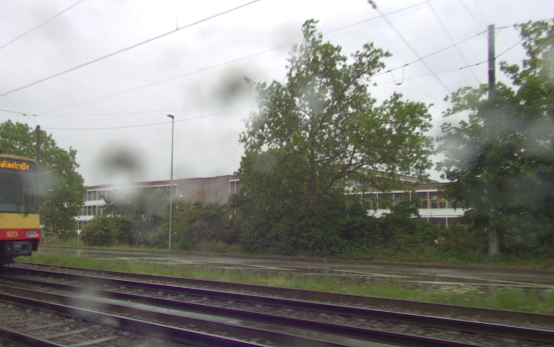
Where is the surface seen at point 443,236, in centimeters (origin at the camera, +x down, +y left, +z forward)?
(358, -940, 2883)

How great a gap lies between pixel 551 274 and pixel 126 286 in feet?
66.0

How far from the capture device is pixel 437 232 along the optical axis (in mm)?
30373

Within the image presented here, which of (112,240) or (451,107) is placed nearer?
(451,107)

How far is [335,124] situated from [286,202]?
796 cm

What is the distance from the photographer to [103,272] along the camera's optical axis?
1353cm

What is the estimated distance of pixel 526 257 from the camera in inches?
969

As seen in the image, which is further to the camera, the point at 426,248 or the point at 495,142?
the point at 426,248

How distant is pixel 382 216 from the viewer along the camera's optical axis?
2853 cm

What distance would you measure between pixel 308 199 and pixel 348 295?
2471cm

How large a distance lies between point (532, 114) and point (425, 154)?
513 cm

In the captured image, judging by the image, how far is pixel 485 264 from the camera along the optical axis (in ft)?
82.3

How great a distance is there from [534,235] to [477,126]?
6.00 metres

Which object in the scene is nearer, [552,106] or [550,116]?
[552,106]

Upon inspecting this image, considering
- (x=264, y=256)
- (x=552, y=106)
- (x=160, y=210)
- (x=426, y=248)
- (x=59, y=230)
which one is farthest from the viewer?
(x=160, y=210)

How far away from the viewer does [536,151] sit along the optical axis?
24114 mm

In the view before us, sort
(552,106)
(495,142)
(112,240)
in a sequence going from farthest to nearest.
(112,240)
(495,142)
(552,106)

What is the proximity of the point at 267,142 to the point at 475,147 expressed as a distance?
41.3 feet

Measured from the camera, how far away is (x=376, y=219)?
2862cm

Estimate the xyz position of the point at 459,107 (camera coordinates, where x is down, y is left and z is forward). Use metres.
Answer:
(-3.41, -9.73, 28.05)

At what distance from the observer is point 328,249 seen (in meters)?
28.6

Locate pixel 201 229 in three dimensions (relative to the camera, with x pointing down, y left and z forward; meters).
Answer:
(3.93, 5.49, 33.92)

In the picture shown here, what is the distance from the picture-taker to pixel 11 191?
13225 millimetres
